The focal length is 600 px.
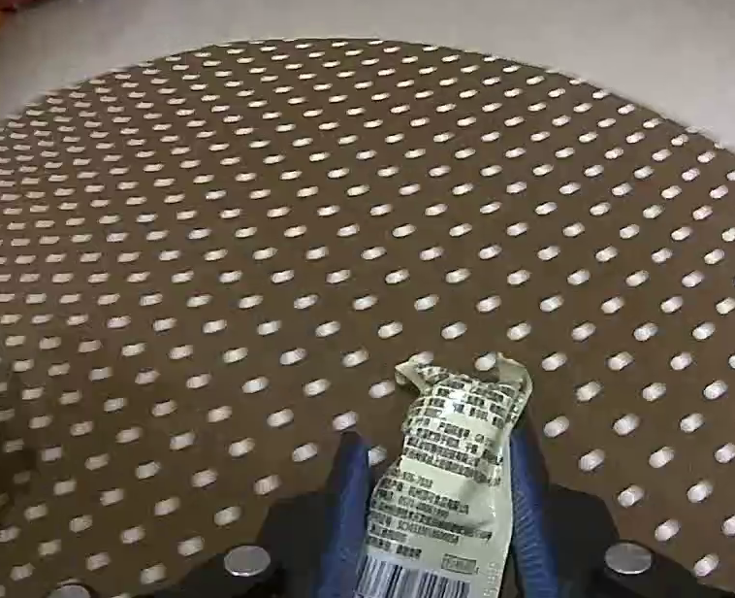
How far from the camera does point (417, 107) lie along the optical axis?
0.216m

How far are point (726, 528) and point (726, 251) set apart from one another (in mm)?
86

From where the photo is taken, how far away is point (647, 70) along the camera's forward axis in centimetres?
159.6

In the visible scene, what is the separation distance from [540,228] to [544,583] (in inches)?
4.69

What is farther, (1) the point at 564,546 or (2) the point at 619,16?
(2) the point at 619,16

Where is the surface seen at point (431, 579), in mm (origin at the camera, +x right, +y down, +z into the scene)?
(11, 54, 106)

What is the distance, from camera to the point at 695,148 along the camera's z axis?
0.187m

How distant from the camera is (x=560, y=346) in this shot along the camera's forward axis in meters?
0.151

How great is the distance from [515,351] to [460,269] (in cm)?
3.1

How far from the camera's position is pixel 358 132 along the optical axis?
0.696 ft

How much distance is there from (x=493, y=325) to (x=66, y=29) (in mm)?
3141

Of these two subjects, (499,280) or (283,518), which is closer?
(283,518)

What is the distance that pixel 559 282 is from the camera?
16.3cm

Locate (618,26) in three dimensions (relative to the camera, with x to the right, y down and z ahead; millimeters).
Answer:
(828, -937, 1766)

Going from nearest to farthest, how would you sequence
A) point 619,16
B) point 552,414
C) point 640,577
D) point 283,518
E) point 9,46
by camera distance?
point 640,577
point 283,518
point 552,414
point 619,16
point 9,46

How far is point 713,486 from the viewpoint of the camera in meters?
0.121

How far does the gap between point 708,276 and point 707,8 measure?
2296mm

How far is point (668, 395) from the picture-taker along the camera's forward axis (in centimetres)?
13.7

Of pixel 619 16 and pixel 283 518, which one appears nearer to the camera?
pixel 283 518

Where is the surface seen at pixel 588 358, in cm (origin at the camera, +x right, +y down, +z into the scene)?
(5.7, 1.5, 14.7)

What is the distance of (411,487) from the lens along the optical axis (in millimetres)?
115

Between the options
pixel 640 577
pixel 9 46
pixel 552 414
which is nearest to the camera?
pixel 640 577

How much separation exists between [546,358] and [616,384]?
0.020 metres
